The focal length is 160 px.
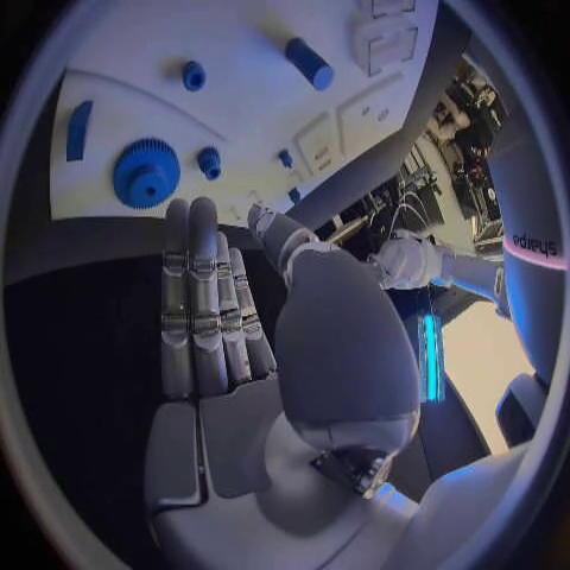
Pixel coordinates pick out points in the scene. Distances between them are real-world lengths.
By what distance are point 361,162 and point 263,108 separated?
30.5 cm

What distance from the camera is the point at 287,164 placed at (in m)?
0.188

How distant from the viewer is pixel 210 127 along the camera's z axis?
10.6cm

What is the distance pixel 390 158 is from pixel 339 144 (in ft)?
0.961

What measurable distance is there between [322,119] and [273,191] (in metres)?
0.131

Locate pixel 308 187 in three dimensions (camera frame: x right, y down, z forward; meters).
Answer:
(0.058, -0.165, 0.309)

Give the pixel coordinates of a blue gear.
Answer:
[145,172]

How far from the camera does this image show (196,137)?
0.106 meters

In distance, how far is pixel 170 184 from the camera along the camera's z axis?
113 millimetres

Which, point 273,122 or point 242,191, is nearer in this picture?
point 273,122

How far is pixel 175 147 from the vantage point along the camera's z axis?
10.1 cm

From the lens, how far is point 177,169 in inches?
4.40

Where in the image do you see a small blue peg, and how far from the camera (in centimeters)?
(210, 160), 12.5 centimeters

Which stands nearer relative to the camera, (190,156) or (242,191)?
(190,156)

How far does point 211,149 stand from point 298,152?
0.412 ft

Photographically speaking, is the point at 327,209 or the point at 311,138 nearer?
the point at 311,138

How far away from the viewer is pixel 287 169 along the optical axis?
224 millimetres

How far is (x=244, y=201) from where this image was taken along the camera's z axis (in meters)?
0.241

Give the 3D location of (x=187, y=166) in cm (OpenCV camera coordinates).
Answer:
(-9.3, -9.4, 12.7)
